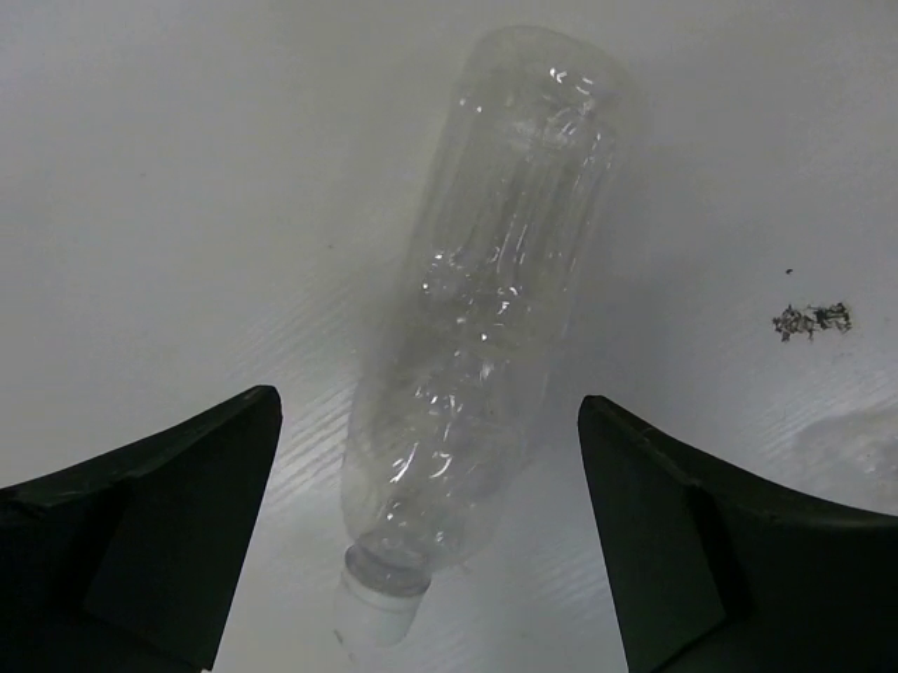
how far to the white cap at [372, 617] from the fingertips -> 13.9 cm.
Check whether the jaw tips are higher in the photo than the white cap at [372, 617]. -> Yes.
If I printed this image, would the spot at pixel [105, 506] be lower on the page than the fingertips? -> Yes.
